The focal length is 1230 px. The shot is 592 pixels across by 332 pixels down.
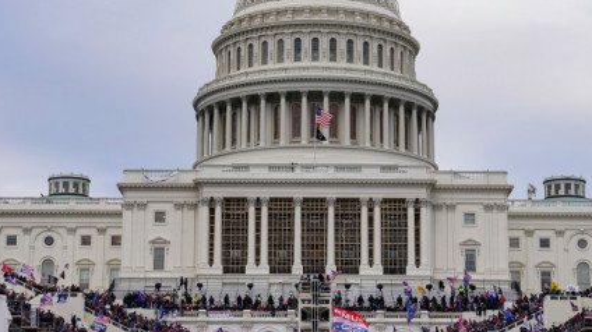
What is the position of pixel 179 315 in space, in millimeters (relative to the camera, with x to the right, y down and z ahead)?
(-7494, 9648, 78679)

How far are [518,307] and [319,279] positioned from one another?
14.8 metres

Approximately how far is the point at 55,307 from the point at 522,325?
28137 mm

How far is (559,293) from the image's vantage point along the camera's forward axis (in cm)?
7744

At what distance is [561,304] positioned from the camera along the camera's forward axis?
7319 centimetres

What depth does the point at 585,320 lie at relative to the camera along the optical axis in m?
63.2

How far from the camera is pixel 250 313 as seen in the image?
252 ft

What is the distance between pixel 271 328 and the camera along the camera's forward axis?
3012 inches

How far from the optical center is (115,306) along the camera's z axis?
258ft

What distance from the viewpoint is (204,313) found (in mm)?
77299

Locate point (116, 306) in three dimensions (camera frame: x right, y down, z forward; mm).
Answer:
(-11569, 9048, 78960)

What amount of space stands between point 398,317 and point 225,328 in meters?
10.9

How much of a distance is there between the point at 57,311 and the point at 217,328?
9954 millimetres

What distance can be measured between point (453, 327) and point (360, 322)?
21.1 meters

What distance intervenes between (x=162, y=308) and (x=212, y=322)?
3.74m

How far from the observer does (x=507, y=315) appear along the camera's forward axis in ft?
240

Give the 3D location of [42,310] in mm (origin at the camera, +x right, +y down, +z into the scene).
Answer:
(-13884, 7918, 67111)

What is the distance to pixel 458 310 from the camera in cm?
7952
